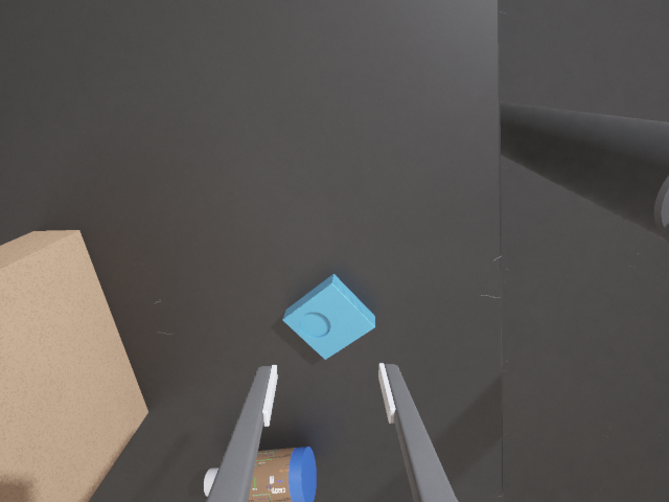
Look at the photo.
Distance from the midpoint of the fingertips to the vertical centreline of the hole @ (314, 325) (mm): 109mm
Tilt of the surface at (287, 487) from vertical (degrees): 55 deg
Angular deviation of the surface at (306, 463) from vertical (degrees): 1 deg
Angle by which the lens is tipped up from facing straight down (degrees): 25 deg
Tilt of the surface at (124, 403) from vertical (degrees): 0 deg
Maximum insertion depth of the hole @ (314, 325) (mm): 4mm
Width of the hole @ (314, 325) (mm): 31mm
